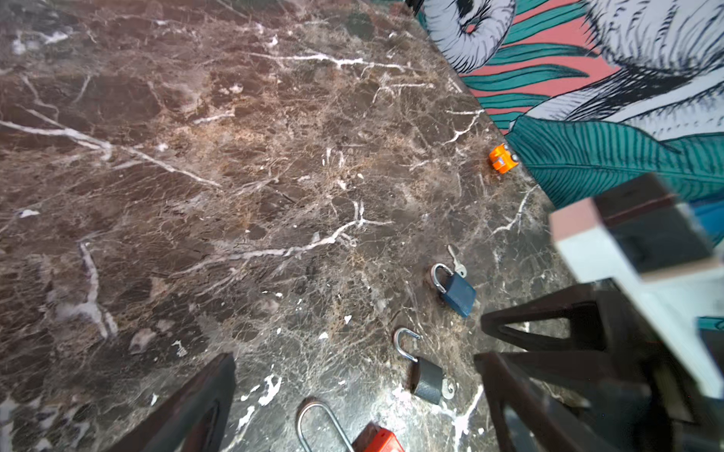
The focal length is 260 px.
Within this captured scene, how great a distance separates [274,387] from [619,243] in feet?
0.778

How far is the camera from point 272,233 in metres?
0.256

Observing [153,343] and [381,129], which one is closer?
[153,343]

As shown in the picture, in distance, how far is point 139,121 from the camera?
0.241 meters

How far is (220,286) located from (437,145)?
1.178ft

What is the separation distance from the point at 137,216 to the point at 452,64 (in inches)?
26.78

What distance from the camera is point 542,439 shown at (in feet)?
0.224

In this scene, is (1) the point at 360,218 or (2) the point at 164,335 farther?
(1) the point at 360,218

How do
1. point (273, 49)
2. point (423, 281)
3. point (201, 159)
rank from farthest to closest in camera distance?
point (273, 49), point (423, 281), point (201, 159)

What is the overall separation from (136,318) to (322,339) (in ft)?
0.474

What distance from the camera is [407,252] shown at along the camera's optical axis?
1.036 ft

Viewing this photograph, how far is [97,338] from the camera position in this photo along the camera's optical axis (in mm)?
177

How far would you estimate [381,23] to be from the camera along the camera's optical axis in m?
0.492

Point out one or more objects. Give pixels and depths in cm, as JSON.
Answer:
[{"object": "large blue padlock", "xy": [457, 291], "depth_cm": 30.7}, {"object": "grey padlock", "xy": [428, 378], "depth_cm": 25.4}]

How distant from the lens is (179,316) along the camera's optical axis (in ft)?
0.659

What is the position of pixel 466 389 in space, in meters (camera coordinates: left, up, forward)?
(-0.111, -0.163, 0.282)

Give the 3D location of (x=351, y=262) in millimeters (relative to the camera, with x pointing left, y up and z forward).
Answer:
(12, -37, 280)

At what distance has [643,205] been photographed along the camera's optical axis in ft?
0.361
